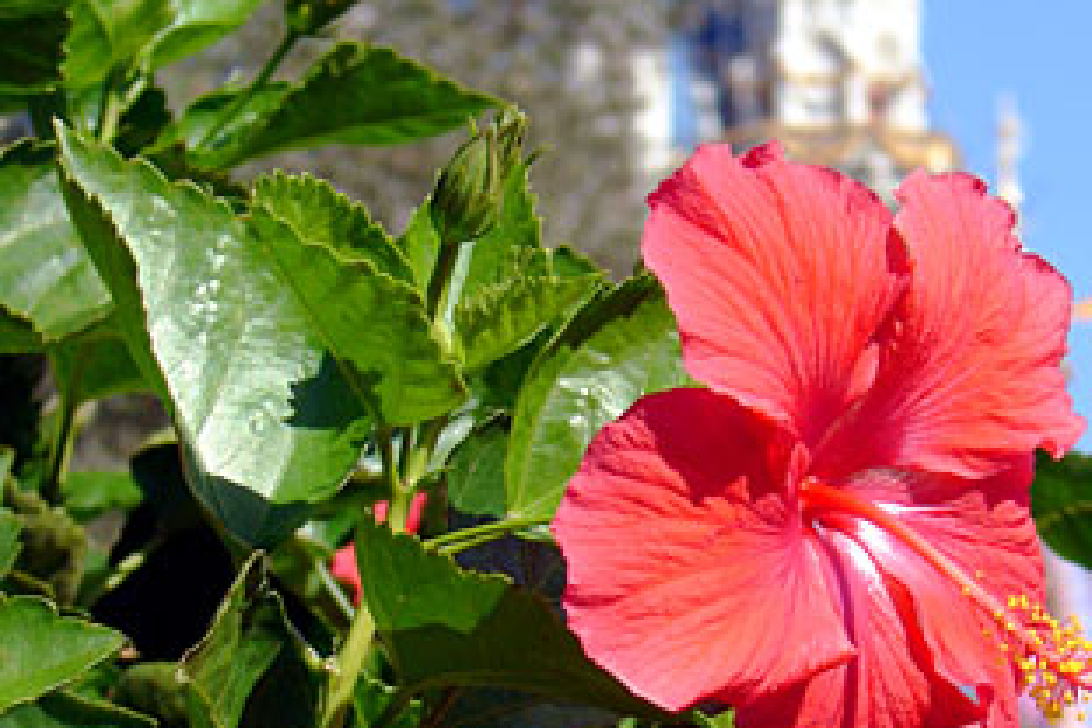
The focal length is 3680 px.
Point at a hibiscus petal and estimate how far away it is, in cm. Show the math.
Location: (694, 554)
Opposite edges: (635, 407), (754, 698)
Apparent span = sqrt((754 - 635)**2 + (698 - 407)**2) = 314 px
Actual span ~ 5.4 cm
Depth = focal length * actual span / apparent span = 3680 * 5.4 / 314 = 63.3 cm
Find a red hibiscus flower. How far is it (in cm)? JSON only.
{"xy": [831, 481], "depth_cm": 68.5}
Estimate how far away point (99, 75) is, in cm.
87.6
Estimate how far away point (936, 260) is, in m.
0.687
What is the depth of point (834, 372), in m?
0.671
